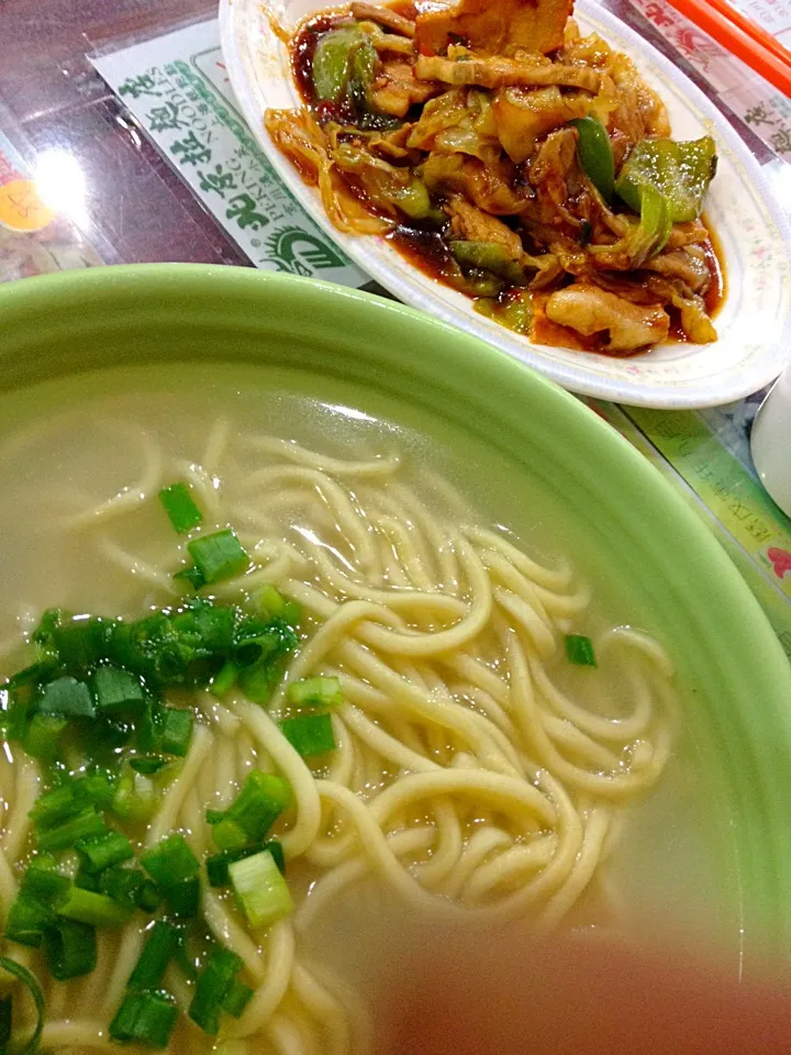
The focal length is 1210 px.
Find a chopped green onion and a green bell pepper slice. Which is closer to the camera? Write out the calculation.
Chopped green onion: pixel (213, 989), depth ≈ 24.7 cm
Green bell pepper slice: pixel (669, 175), depth ≈ 42.1 cm
Compare the depths: 24.7 < 42.1
Answer: chopped green onion
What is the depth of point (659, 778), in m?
0.28
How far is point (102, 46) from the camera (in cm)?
41.8
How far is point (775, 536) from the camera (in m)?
0.36
